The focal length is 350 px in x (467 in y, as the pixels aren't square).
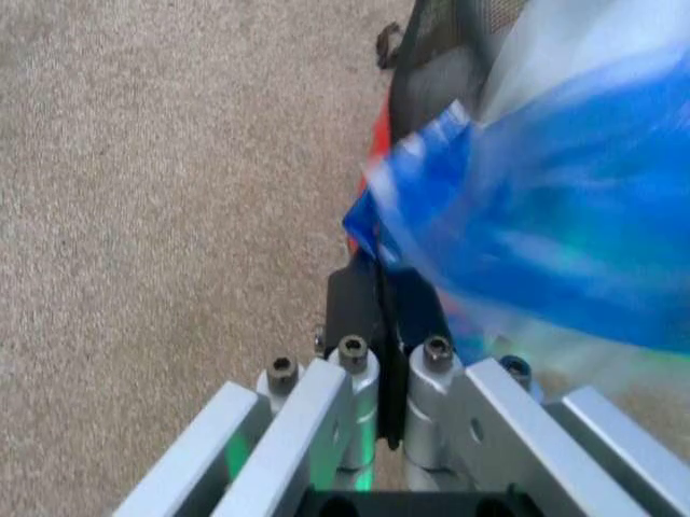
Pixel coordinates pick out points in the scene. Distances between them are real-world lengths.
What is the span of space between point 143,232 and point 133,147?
6.7 centimetres

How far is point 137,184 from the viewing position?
32.9cm

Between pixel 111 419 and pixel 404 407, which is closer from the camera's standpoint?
pixel 404 407

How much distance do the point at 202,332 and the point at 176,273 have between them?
48mm

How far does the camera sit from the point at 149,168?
13.18 inches

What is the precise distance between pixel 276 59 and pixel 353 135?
0.11 metres

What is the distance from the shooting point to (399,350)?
91mm

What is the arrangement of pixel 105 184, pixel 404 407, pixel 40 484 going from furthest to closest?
pixel 105 184 → pixel 40 484 → pixel 404 407

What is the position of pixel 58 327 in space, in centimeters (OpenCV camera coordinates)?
(-23.8, 4.2, 28.7)

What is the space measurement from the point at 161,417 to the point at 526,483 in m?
0.30

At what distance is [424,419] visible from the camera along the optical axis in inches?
3.46

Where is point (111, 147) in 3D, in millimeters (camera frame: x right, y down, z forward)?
(-224, -81, 331)

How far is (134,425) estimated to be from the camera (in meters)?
0.28

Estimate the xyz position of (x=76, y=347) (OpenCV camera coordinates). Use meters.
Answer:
(-0.224, 0.054, 0.287)

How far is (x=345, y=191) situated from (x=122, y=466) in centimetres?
27.4

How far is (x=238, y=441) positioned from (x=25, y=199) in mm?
351

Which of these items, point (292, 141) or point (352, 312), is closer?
point (352, 312)

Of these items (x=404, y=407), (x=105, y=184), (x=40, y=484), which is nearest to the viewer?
(x=404, y=407)

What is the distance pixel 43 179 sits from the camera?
310 mm

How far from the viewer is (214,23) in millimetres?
384

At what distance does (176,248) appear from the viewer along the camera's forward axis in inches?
12.80

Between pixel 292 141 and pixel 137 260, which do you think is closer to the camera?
pixel 137 260

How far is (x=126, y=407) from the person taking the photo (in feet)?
0.94
